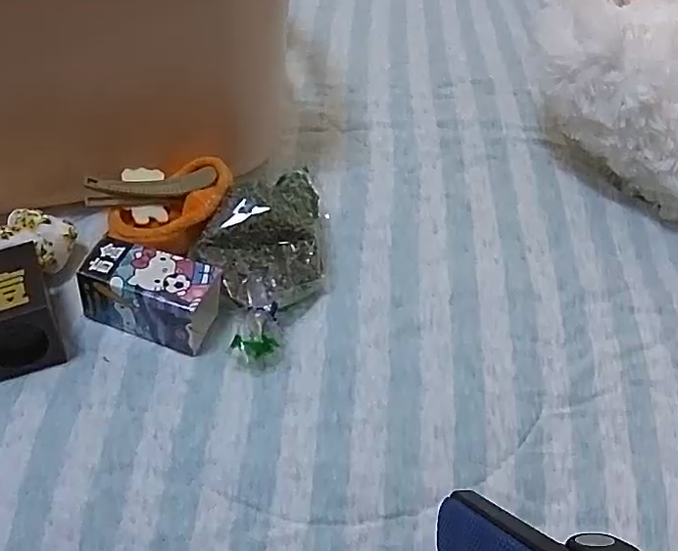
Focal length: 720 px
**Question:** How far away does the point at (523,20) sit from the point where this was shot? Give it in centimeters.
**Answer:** 52.5 cm

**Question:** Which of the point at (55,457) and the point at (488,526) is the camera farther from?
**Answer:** the point at (55,457)

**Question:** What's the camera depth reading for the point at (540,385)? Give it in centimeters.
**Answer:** 28.2 cm

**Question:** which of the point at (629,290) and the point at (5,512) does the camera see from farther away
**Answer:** the point at (629,290)

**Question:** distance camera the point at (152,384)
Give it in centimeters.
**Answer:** 26.4 cm

